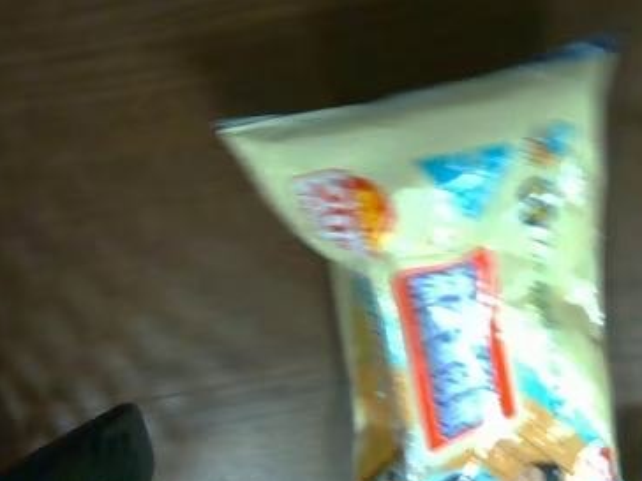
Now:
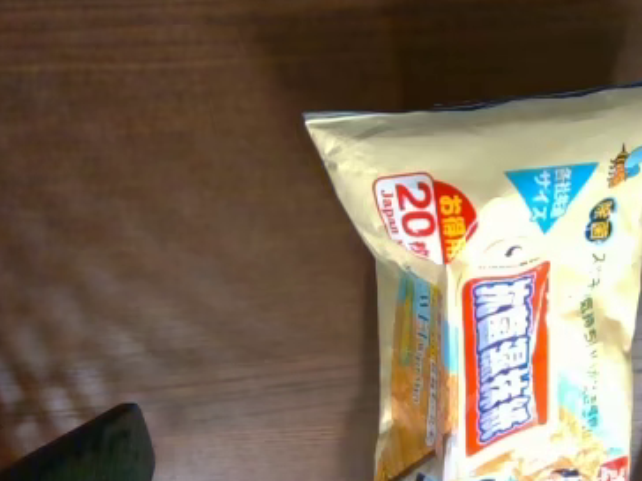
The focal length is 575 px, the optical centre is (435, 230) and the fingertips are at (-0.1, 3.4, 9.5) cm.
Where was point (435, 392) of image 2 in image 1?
[391, 388]
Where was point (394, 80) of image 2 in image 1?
[325, 83]
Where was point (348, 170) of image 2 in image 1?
[267, 172]
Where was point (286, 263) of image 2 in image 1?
[250, 270]
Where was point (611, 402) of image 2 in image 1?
[581, 390]
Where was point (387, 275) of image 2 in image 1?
[338, 275]
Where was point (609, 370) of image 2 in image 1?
[574, 357]
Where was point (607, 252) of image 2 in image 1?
[549, 234]
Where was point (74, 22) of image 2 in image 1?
[31, 63]
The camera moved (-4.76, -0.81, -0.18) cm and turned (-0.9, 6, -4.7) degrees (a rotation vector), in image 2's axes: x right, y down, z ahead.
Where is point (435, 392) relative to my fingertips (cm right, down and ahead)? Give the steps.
Same point in image 1: (391, 388)
Lens distortion: small
Without the rotation = (391, 388) rotated by (0.9, -6, 4.7) degrees = (317, 374)
Disparity in x = 317 - 435 = -118 px
Pixels from centre = 317 - 435 = -118 px
Depth = (focal length * move right - pixels from centre * move ahead) / disparity = (575 * (-4.76) - (-118) * (-0.18)) / (-118) = (-2737 - 21.24) / (-118) = -2758.24 / (-118) = 23.4 cm
Right of the camera = (x - centre x) * depth / focal length = (435 - 435) * 23.4 / 575 = 0.0 cm
Down from the camera = (y - centre y) * depth / focal length = (392 - 230) * 23.4 / 575 = 6.6 cm
From the fingertips = (right, down, depth) - fingertips = (0.0, 6.6, 23.4) - (-0.1, 3.4, 9.5) = (0.1, 3.2, 13.9) cm
Between the fingers? no
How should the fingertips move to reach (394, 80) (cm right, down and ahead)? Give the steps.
Same point in image 1: (325, 83)
Lens distortion: small
Without the rotation = (325, 83) rotated by (0.9, -6, 4.7) degrees = (274, 58)
Disparity in x = 274 - 394 = -120 px
Pixels from centre = 274 - 435 = -161 px
Depth = (focal length * move right - pixels from centre * move ahead) / disparity = (575 * (-4.76) - (-161) * (-0.18)) / (-120) = (-2737 - 28.98) / (-120) = -2765.98 / (-120) = 23.0 cm
Right of the camera = (x - centre x) * depth / focal length = (394 - 435) * 23.0 / 575 = -1.6 cm
Down from the camera = (y - centre y) * depth / focal length = (80 - 230) * 23.0 / 575 = -6.0 cm
From the fingertips = (right, down, depth) - fingertips = (-1.6, -6.0, 23.0) - (-0.1, 3.4, 9.5) = (-1.5, -9.4, 13.5) cm
Between the fingers? no
